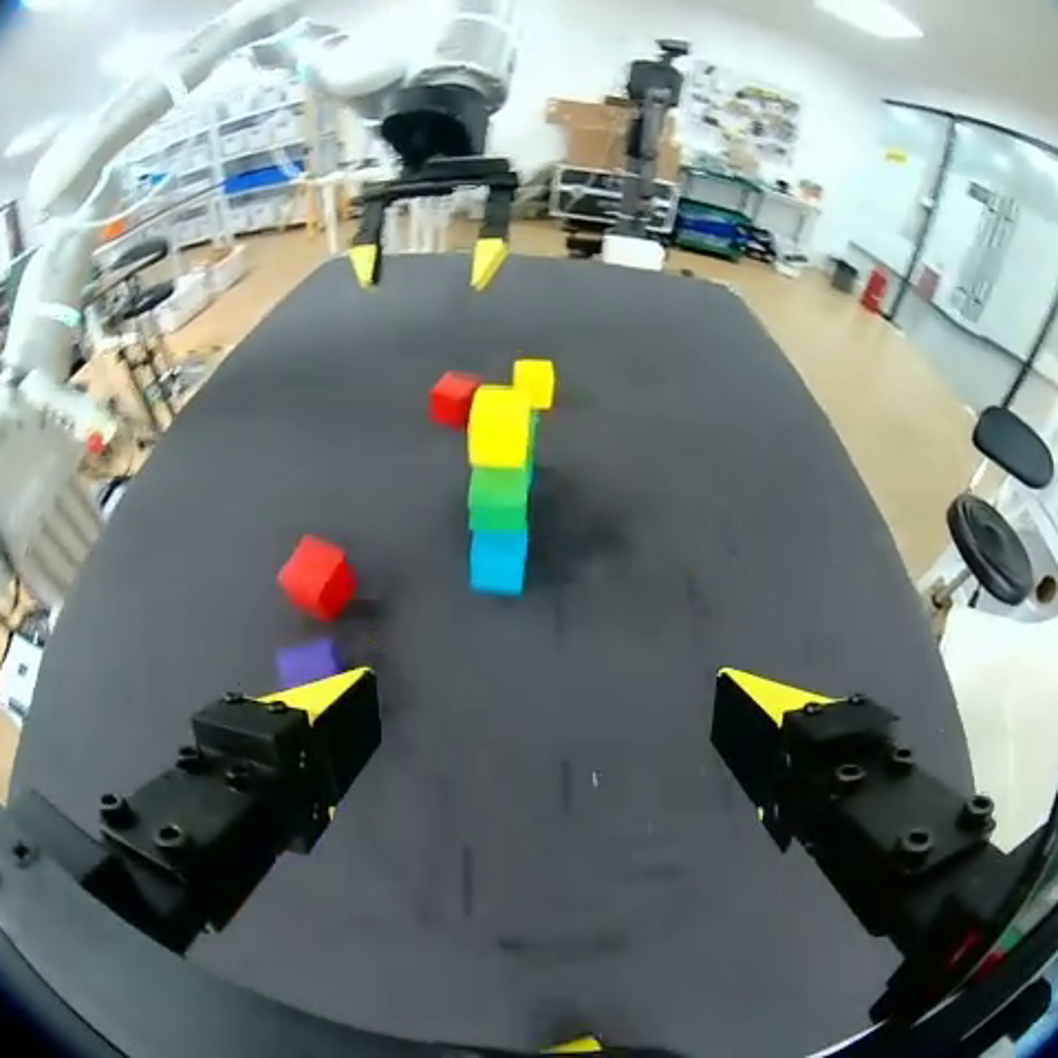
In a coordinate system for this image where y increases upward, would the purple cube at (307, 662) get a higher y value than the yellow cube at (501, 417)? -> no
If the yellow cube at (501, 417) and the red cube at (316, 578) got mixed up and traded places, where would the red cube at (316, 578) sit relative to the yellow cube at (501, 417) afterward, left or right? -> right
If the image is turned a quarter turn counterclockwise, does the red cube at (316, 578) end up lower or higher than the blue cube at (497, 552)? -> lower
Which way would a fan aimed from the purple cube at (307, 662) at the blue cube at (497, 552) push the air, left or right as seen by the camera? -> right
